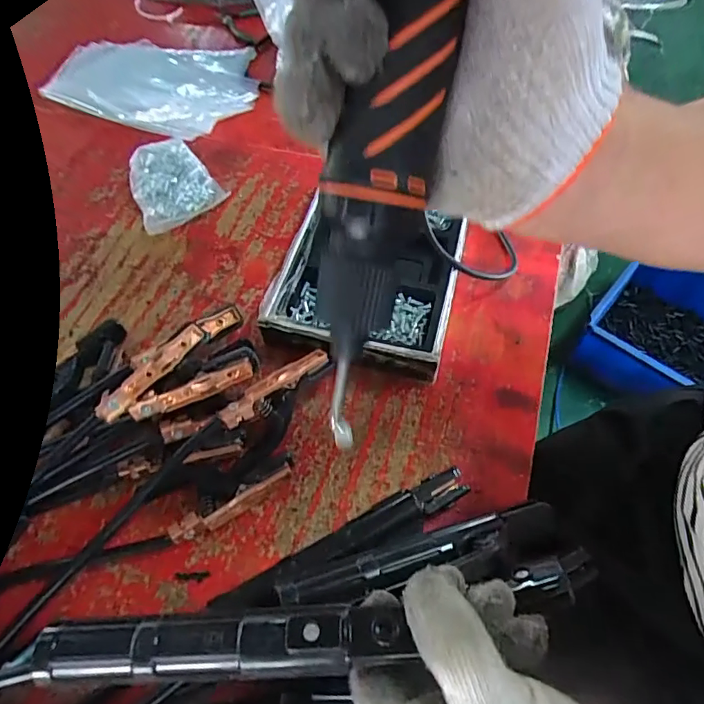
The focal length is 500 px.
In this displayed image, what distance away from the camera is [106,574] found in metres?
0.36

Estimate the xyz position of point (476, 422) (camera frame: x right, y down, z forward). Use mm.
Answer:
(103, 59, 411)

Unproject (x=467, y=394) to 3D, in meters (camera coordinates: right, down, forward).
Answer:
(0.099, 0.036, 0.427)

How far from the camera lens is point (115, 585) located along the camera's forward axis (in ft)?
1.16

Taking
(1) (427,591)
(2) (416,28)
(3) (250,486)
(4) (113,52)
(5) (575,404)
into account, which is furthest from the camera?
(5) (575,404)

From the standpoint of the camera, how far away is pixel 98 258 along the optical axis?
514mm

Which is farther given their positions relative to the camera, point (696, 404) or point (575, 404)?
point (575, 404)

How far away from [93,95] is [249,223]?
310mm

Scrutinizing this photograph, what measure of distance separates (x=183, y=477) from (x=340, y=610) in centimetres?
18.0

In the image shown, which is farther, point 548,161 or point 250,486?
point 250,486

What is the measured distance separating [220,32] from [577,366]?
1.03 metres

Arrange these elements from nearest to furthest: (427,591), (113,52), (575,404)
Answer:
(427,591) → (113,52) → (575,404)

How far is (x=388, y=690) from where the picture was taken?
0.750ft

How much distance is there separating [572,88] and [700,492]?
0.31m

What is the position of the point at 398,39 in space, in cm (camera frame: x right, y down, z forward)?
(1.4, -9.6, 15.3)

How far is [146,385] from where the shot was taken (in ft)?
1.21

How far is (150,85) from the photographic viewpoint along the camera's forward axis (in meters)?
0.66

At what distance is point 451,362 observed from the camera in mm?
443

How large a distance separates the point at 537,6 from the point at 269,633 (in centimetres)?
27.3

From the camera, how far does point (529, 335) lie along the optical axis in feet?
1.50

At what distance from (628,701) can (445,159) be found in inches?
14.75

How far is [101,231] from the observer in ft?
1.74

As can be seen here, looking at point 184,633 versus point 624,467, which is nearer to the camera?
point 184,633
